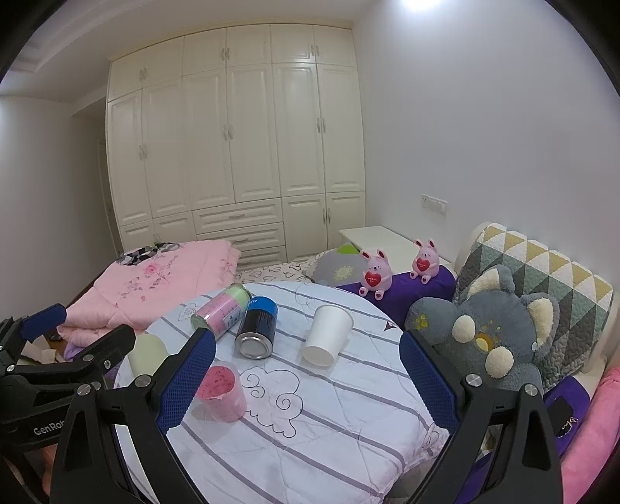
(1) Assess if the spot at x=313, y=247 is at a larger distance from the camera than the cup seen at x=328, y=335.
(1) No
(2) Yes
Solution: 2
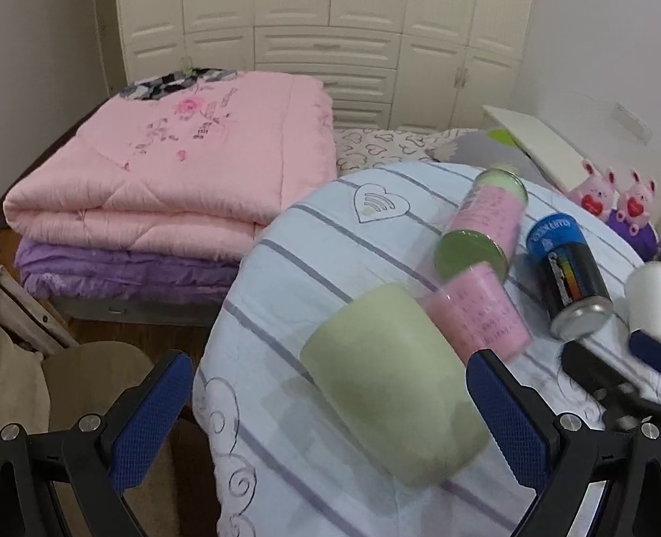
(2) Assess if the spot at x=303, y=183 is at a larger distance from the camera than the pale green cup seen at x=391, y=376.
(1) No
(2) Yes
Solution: 2
